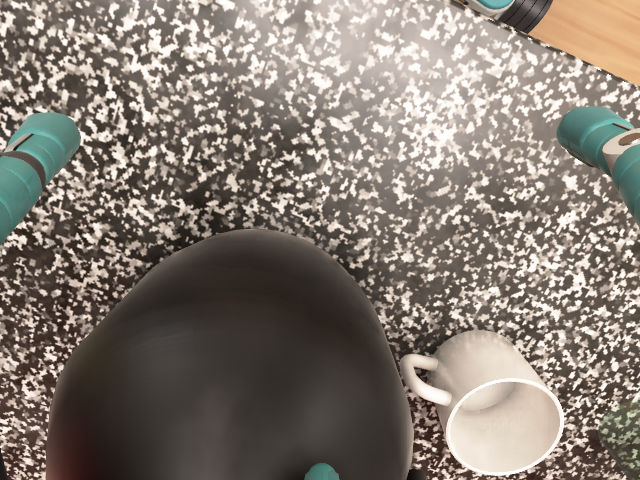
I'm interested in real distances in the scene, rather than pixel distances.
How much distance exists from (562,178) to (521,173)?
3.4 cm

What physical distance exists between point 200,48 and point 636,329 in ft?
1.44

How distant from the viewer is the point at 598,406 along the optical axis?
46.8cm

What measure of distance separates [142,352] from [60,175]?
22.3cm

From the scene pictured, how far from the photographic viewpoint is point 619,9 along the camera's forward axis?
1194 millimetres

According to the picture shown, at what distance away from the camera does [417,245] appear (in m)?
0.41

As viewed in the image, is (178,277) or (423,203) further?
(423,203)

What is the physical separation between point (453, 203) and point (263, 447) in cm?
25.9

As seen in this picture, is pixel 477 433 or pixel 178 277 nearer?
pixel 178 277

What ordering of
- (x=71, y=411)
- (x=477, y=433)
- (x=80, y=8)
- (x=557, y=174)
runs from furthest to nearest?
(x=477, y=433) → (x=557, y=174) → (x=80, y=8) → (x=71, y=411)

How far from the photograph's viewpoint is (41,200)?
0.40 m

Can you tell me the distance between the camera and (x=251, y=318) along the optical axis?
245 mm

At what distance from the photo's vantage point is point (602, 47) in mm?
1221

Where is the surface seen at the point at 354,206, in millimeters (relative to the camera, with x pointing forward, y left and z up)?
(403, -28, 27)

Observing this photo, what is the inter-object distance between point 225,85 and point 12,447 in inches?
15.80

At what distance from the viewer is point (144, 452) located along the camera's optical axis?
21.7 cm

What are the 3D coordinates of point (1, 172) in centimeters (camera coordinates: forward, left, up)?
(10.9, 7.0, 1.5)

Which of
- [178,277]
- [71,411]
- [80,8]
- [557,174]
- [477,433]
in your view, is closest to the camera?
[71,411]

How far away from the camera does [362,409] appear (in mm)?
246

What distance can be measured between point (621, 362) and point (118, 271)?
45.7 centimetres

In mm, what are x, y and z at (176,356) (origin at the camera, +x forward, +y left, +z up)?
(232, 68, -55)

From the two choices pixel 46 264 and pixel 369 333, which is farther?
pixel 46 264

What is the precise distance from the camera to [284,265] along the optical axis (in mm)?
300
